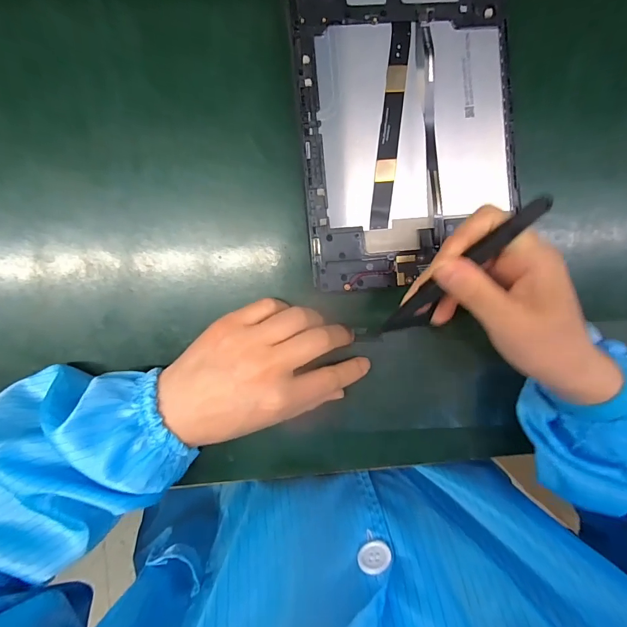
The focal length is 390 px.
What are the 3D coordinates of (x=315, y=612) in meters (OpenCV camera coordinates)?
(0.002, 0.155, 0.216)

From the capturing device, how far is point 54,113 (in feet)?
0.891

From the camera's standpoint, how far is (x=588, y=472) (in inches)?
9.88

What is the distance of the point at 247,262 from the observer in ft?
0.964

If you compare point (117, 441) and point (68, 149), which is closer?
point (117, 441)

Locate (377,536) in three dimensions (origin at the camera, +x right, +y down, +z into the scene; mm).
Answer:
(41, 140, 257)

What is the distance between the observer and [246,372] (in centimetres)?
24.2

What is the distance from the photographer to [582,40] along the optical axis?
0.276 meters

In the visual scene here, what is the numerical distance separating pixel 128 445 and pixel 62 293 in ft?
0.415

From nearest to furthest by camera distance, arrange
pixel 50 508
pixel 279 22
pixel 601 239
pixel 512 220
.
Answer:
pixel 512 220 → pixel 50 508 → pixel 279 22 → pixel 601 239

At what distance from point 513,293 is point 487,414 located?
6.25 inches

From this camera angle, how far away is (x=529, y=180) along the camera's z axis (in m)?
0.292

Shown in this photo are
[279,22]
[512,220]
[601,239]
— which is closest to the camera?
[512,220]

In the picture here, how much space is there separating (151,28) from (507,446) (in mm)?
425

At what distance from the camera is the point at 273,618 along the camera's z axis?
0.213m

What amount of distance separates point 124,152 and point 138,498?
233 millimetres

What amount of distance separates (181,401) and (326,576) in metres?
0.133

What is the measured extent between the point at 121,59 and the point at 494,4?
0.269 meters

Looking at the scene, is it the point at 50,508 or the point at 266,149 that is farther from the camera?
the point at 266,149

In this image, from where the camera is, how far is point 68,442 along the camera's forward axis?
23.2 cm

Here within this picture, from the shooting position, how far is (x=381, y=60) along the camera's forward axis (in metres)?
0.256

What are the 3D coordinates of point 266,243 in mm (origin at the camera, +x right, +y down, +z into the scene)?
(-35, -54, 293)

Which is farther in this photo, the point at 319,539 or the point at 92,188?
the point at 92,188
